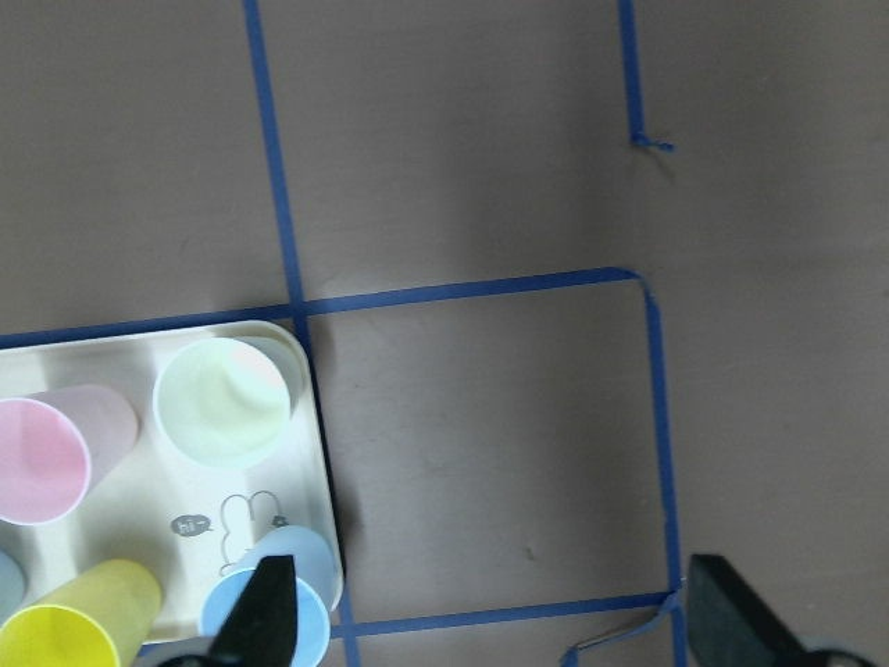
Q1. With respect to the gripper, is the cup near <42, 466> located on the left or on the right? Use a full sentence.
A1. Relative to my fingers, the cup near <42, 466> is on my left.

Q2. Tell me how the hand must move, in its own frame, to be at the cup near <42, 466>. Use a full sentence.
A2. The TCP reaches the cup near <42, 466> after a tool-frame translation of 27.7 cm left, 5.6 cm down and 24.9 cm forward.

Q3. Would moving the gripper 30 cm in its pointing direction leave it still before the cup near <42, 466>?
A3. no

